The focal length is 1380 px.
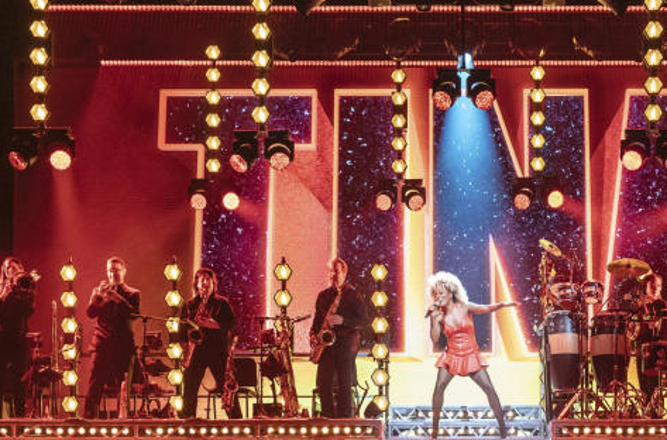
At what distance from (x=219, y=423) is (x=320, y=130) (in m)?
4.24

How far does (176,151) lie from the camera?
49.3 feet

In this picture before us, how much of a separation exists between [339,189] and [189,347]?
2926mm

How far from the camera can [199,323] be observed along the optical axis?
41.7 feet

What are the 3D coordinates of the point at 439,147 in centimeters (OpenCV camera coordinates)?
(114, -79, 1492)

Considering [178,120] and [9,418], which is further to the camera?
[178,120]

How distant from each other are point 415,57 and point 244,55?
182 centimetres

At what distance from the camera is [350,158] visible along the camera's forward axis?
48.9 feet

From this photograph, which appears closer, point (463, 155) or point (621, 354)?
point (621, 354)

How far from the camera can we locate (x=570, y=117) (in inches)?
581

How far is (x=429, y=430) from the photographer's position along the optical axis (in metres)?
12.7

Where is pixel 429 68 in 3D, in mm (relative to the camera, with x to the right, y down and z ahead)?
(1044, -1649, 15048)

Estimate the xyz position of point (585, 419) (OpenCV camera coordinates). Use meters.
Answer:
(2.16, 1.71, 11.66)

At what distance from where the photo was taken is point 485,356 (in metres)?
14.2

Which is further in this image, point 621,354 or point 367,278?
point 367,278

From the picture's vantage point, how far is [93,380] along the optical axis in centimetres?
1290

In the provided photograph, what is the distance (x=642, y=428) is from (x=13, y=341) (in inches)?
227

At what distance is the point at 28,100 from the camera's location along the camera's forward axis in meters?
15.0

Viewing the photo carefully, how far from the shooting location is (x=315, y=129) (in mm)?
15013

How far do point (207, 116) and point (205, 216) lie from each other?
4.50 feet

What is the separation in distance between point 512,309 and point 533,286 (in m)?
0.39
